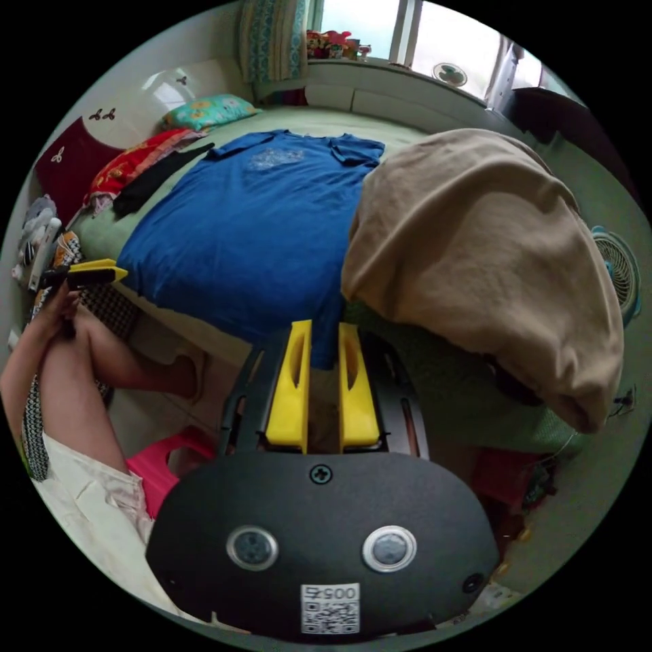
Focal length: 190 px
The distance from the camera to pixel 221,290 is 24cm.
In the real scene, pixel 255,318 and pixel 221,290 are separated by 7cm, point to point.
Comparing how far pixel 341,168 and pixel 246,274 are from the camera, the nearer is pixel 246,274.
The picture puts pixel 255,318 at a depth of 23cm.
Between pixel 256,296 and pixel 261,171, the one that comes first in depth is pixel 256,296.
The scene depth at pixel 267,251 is 24cm.
